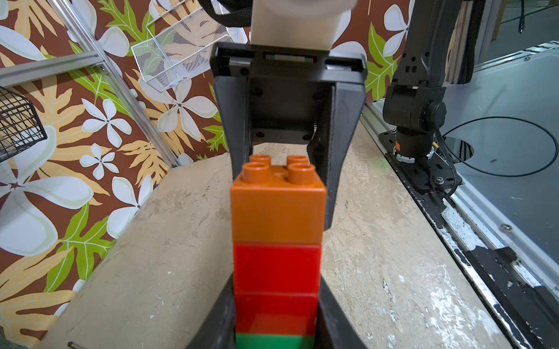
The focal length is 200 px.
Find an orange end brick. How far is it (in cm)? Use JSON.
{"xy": [278, 197], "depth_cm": 6.4}
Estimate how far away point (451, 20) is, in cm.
29.2
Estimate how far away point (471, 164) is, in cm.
36.5
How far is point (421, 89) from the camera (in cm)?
32.1
